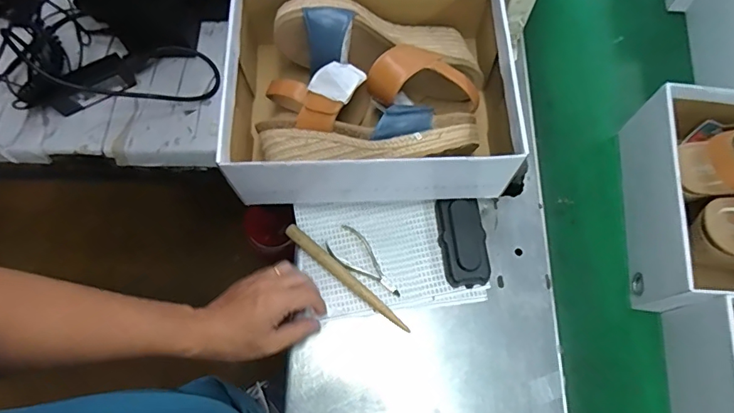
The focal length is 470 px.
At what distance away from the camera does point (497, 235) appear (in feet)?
1.854

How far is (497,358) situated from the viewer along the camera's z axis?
1.687 feet

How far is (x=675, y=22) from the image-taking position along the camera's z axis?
2.305 ft

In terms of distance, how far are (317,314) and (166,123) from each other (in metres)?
0.355

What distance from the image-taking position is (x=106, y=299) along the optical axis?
1.276ft

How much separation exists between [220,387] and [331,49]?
40.2 centimetres

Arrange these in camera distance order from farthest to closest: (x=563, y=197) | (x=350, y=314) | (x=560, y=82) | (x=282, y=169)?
(x=560, y=82) → (x=563, y=197) → (x=350, y=314) → (x=282, y=169)

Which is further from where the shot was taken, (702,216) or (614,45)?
(614,45)

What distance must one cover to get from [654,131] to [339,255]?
0.384m

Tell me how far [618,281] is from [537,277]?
0.099 metres

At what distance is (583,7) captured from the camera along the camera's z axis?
2.315ft

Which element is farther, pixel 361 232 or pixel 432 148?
pixel 361 232

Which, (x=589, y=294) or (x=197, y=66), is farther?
(x=197, y=66)

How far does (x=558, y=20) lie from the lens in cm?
69.4

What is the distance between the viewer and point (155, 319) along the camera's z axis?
0.413 m

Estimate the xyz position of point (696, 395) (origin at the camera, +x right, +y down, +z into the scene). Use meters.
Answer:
(0.327, 0.188, 0.470)

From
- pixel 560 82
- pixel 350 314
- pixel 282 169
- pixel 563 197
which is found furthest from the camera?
pixel 560 82

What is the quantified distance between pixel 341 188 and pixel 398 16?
0.237 m

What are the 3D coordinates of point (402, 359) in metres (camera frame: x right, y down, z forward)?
(0.039, 0.168, 0.520)

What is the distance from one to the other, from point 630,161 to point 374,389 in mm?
405

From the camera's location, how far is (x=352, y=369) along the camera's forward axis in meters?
0.516

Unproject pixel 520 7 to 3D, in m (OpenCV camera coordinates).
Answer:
(0.197, -0.256, 0.608)

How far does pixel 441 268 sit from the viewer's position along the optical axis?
546 millimetres
